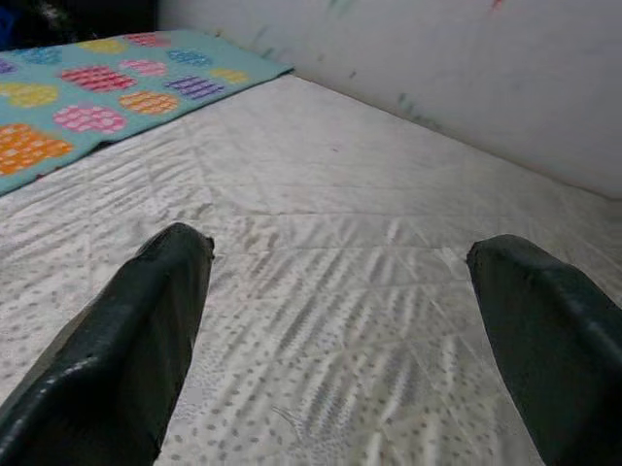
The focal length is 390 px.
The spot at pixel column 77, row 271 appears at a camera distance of 48.9 cm.
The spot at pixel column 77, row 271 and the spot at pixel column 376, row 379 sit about 38.7 cm from each other.
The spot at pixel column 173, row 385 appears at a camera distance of 7.7 cm.
